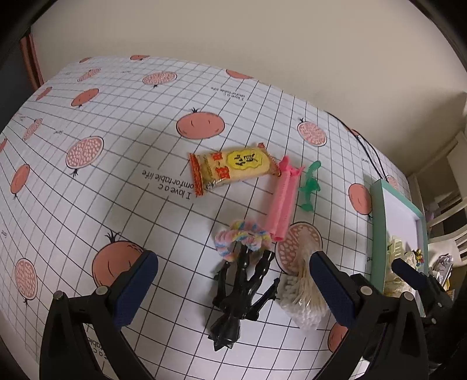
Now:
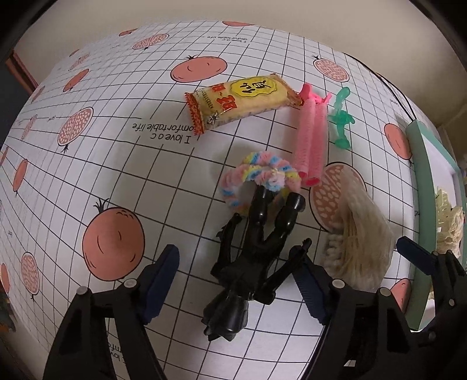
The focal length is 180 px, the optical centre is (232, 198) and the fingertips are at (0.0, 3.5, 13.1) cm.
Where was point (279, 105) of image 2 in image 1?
[262, 174]
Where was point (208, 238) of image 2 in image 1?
[201, 274]
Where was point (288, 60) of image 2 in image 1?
[276, 123]
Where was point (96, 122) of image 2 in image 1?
[107, 157]
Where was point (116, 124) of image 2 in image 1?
[127, 165]
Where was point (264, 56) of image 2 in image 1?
[256, 118]
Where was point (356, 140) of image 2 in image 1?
[320, 203]
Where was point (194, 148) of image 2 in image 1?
[193, 204]
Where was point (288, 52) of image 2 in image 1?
[277, 115]
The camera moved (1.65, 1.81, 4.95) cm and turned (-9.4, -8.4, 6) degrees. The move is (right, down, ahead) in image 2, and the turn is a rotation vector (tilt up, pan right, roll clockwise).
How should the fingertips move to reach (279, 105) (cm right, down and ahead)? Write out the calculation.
In image 1: (262, 174)
Lens distortion: too large to triangulate
Depth by eye ≈ 13.7 cm
Right of the camera ≈ 4.1 cm
Down from the camera ≈ -8.1 cm
Offset = (right, down, depth) - fingertips = (4.1, -8.1, 13.7) - (0.0, 3.5, 13.1) = (4.1, -11.6, 0.6) cm
Between the fingers? no
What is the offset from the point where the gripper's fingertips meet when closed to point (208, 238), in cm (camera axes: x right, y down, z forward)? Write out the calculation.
In image 1: (201, 274)
Lens distortion: too large to triangulate
Depth by eye ≈ 12.0 cm
Right of the camera = (x - centre x) · depth / focal length = (208 - 232) · 12.0 / 180 = -1.6 cm
Down from the camera = (y - centre y) · depth / focal length = (238 - 198) · 12.0 / 180 = 2.7 cm
Offset = (right, down, depth) - fingertips = (-1.6, 2.7, 12.0) - (0.0, 3.5, 13.1) = (-1.6, -0.8, -1.1) cm
Between the fingers? yes
